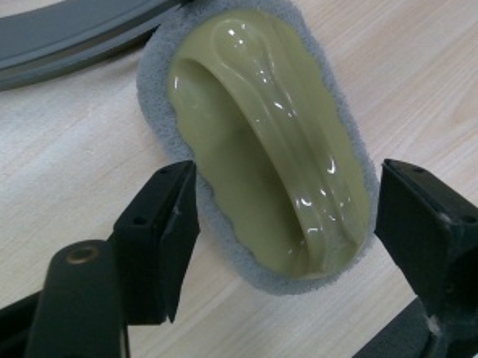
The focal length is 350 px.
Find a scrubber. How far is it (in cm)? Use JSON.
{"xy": [245, 110], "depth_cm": 11.2}
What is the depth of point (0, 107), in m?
0.144
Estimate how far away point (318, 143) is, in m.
0.100
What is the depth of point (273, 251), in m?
0.145
